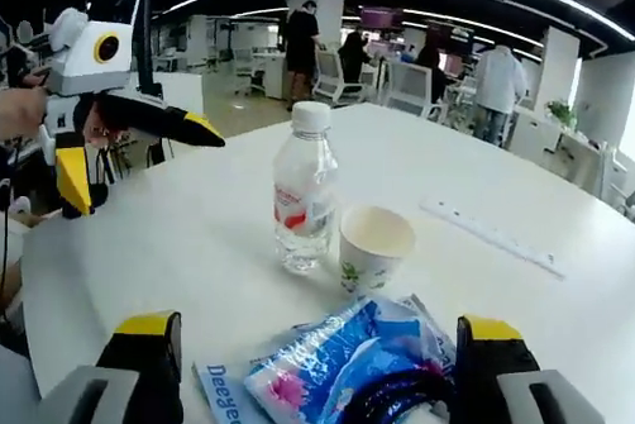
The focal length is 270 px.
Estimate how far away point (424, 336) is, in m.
0.18
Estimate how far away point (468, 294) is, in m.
0.27
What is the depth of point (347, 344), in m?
0.19
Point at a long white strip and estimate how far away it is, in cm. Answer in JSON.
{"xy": [493, 238], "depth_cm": 35.6}
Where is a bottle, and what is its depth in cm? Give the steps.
Position in the image: (304, 194)
Opposite edges: (273, 187), (333, 187)
Apparent span = 333 − 273 = 60 px
True span ≈ 5.3 cm
Distance = focal length × true span ÷ apparent span = 270 × 5.3 ÷ 60 = 23.9 cm
